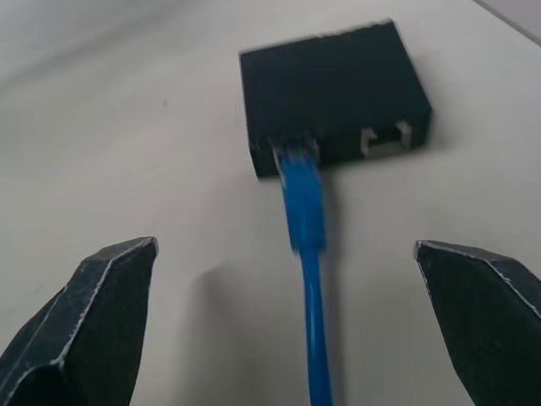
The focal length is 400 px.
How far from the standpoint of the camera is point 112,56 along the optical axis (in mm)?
179

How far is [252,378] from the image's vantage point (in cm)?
9.8

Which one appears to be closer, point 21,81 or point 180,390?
point 180,390

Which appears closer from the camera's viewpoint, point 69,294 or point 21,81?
point 69,294

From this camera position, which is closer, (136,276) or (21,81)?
(136,276)

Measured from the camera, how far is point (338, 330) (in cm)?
10.1

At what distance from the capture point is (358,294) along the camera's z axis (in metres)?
0.106

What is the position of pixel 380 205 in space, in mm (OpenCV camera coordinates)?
(33, 1, 121)

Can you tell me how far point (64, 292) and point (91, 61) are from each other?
0.482 ft

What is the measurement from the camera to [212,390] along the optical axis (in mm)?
97

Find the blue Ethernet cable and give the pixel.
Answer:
(307, 267)

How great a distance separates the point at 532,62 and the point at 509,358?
12.2 cm

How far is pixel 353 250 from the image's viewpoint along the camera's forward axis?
0.371ft

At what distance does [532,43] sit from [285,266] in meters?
0.127

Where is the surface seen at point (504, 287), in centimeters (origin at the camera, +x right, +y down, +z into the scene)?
(4.0, 1.4, 6.9)

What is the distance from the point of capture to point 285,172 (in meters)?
0.120

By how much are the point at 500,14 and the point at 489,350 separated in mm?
145

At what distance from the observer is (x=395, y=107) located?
4.77 inches
